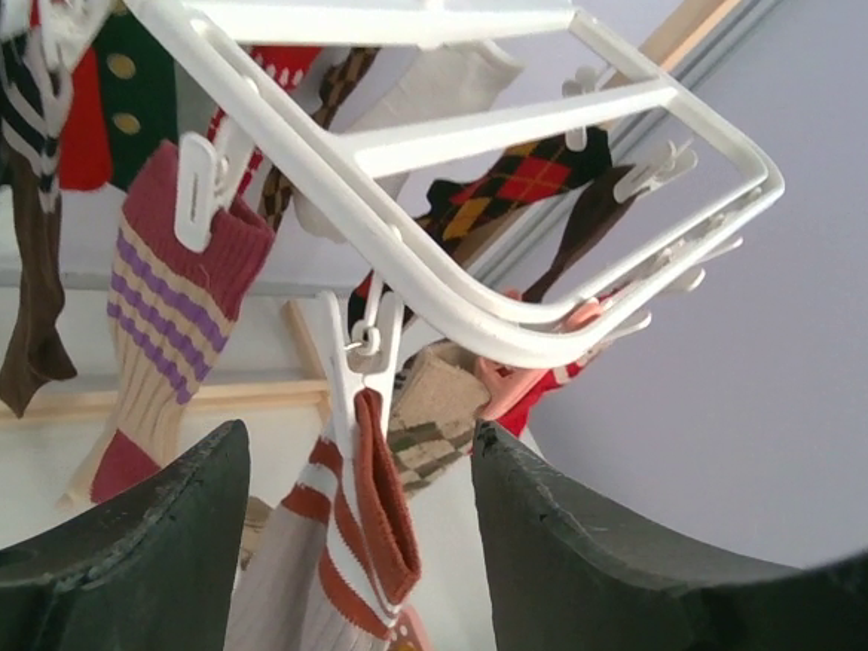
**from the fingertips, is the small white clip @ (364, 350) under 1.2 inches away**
No

